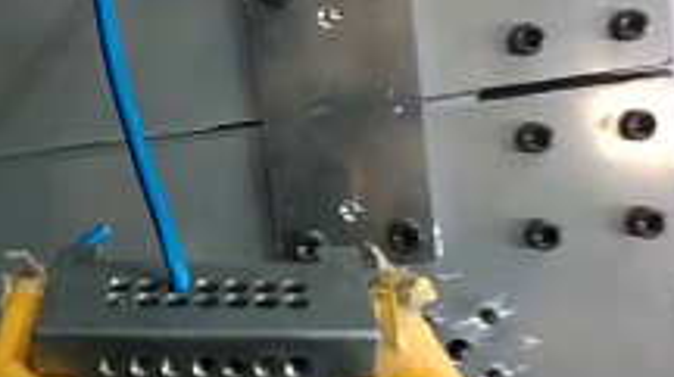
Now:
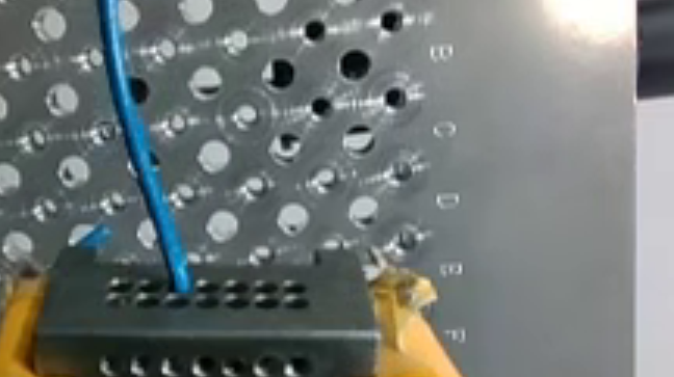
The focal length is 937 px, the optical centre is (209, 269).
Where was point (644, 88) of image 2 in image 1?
out of view
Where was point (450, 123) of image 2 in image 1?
out of view
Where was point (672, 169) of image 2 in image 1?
out of view
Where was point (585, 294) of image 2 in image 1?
out of view
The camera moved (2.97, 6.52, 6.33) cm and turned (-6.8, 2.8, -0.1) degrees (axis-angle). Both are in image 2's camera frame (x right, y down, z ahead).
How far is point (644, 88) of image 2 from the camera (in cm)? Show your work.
Same point in image 1: out of view, so can't triangulate
Depth by eye ≈ 28.9 cm
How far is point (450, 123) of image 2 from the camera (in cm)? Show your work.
Same point in image 1: out of view, so can't triangulate
Depth by eye ≈ 27.5 cm
